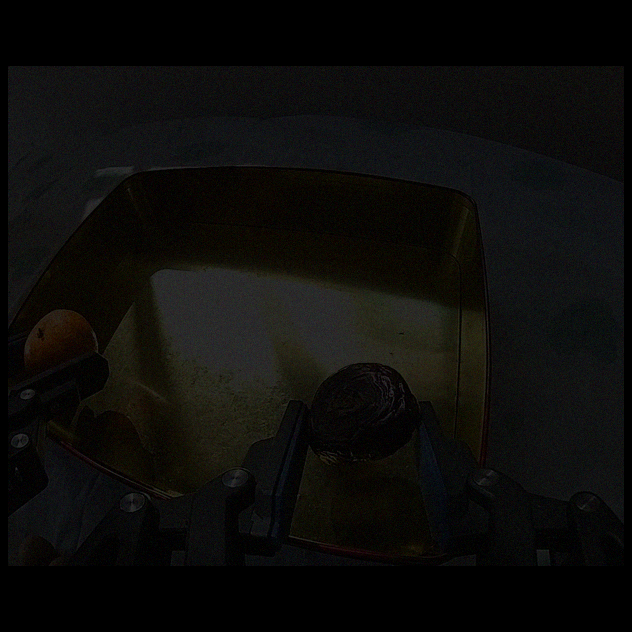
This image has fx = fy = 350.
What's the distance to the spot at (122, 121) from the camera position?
Roughly 563 mm
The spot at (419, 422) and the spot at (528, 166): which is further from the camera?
The spot at (528, 166)
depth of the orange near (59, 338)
Roughly 128 mm
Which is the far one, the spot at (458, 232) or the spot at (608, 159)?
The spot at (608, 159)
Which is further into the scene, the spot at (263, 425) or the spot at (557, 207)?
The spot at (557, 207)
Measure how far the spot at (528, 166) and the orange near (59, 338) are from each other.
Roughly 384 mm
